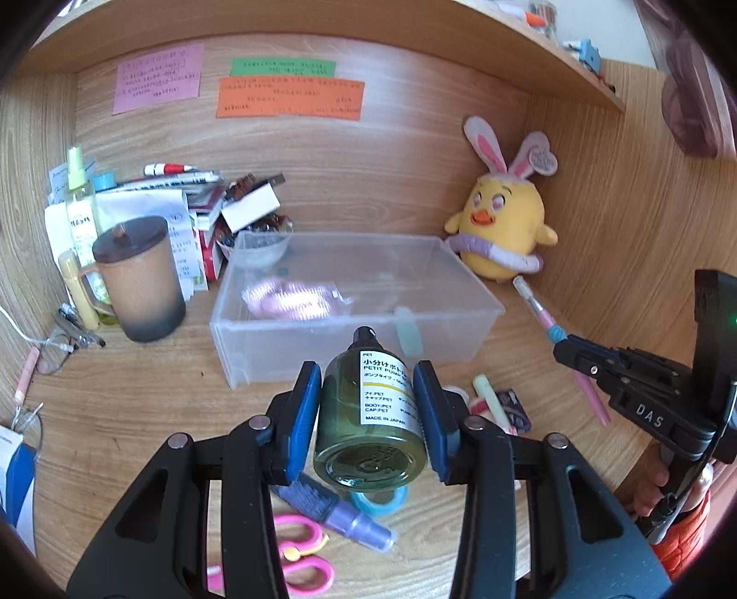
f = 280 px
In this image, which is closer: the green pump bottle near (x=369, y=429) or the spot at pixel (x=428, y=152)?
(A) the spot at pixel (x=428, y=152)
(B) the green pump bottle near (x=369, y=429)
B
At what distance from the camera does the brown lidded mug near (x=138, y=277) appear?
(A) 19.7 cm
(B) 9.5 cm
A
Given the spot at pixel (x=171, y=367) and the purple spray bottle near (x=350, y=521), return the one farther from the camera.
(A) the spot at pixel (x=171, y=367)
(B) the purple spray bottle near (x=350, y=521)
A
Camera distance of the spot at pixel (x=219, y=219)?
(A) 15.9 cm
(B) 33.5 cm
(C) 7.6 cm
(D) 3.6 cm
B
